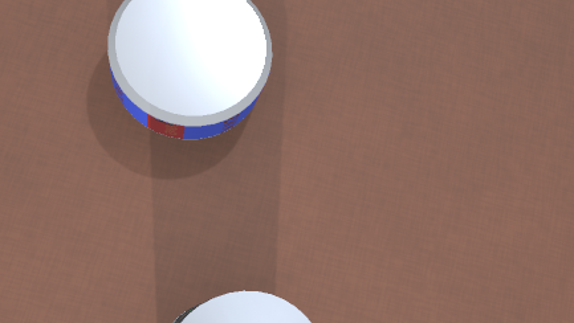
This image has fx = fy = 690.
Query: The can @ (188, 56) or the spot at (316, 8): which one is farther away from the camera?
A. the can @ (188, 56)
B. the spot at (316, 8)
Result: B
Query: What's the depth of the spot at (275, 78) in this frame?
A. 30.2 inches
B. 15.5 inches
C. 8.0 inches
Result: B
Query: Tell me how far into the scene the spot at (480, 86) sits, measured from the camera.
A. 16.5 inches
B. 55.1 inches
C. 100.7 inches
D. 30.1 inches
Result: A
Query: depth of the spot at (359, 118)
A. 31.6 inches
B. 15.7 inches
Result: B
Query: How much distance separates the camera from the spot at (443, 223)?
A. 3.3 inches
B. 7.2 inches
C. 33.4 inches
D. 15.5 inches
Result: D
Query: From this vantage point, how far off is the spot at (529, 163)?
A. 2.0 inches
B. 4.1 inches
C. 8.1 inches
D. 16.2 inches
Result: D
